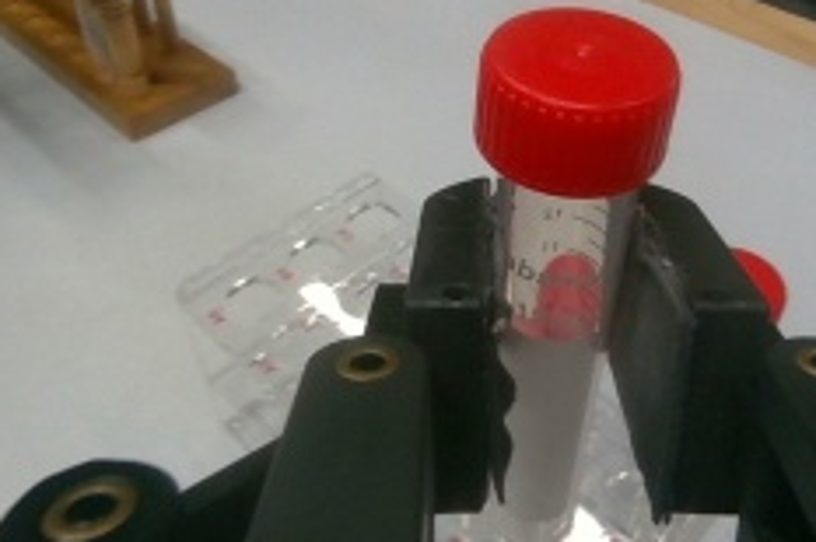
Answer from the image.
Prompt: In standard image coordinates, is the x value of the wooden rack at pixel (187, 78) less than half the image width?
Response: Yes

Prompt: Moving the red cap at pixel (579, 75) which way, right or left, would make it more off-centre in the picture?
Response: Right

